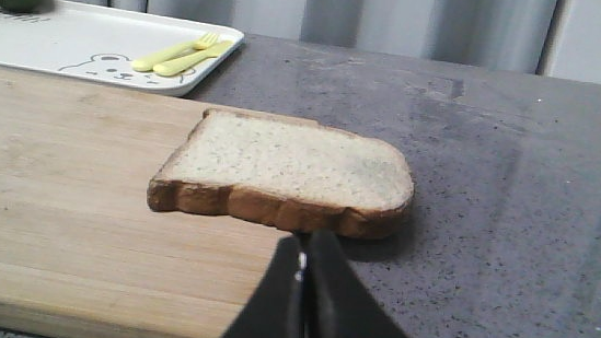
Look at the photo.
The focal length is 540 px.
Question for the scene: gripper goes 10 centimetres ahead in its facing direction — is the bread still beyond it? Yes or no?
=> Yes
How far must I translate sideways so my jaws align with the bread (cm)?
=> 1.3 centimetres left
